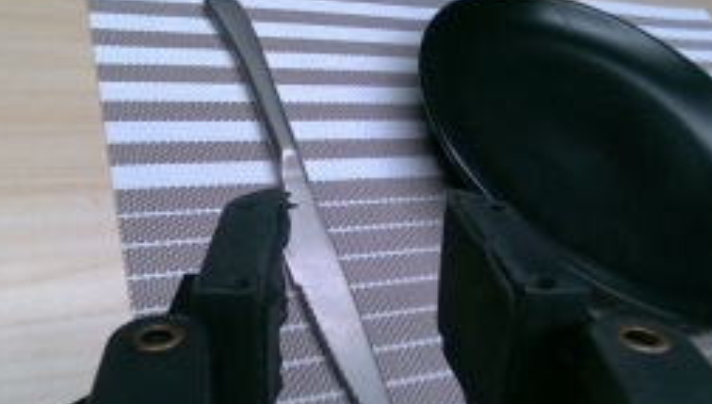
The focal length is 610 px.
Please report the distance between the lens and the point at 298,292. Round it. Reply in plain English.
The camera is separated from the point at 298,292 by 22 centimeters.

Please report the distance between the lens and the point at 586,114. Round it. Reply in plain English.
The camera is separated from the point at 586,114 by 34 centimeters.

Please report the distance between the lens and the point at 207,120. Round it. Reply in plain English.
The camera is separated from the point at 207,120 by 25 centimeters.

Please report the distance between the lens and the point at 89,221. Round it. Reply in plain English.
The camera is separated from the point at 89,221 by 21 centimeters.

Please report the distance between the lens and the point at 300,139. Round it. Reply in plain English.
The camera is separated from the point at 300,139 by 27 centimeters.

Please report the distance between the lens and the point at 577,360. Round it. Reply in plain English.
The camera is separated from the point at 577,360 by 8 centimeters.

